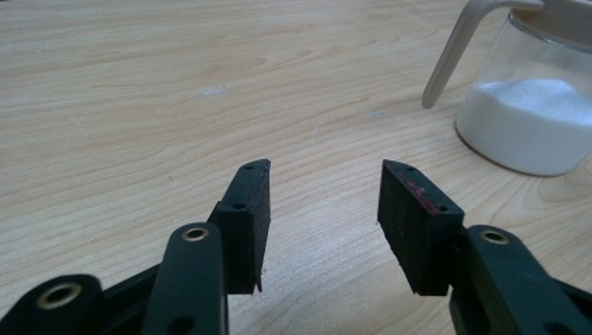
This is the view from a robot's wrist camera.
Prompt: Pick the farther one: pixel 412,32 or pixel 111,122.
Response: pixel 412,32

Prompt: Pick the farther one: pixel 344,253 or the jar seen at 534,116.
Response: the jar seen at 534,116

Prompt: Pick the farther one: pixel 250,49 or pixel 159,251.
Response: pixel 250,49

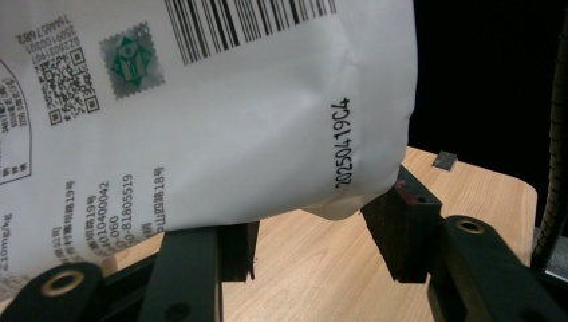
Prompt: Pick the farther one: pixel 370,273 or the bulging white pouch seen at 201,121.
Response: pixel 370,273

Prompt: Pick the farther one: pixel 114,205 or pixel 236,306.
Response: pixel 236,306

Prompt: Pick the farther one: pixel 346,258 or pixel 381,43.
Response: pixel 346,258

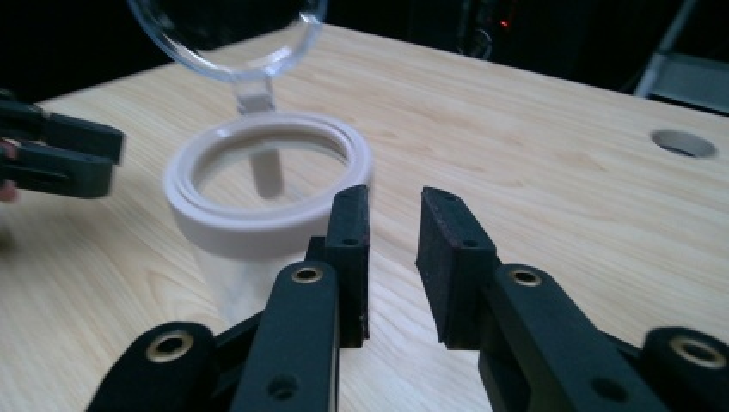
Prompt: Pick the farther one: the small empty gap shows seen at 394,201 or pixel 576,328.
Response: the small empty gap shows seen at 394,201

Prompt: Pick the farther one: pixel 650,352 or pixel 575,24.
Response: pixel 575,24

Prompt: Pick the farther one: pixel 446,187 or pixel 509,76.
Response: pixel 509,76

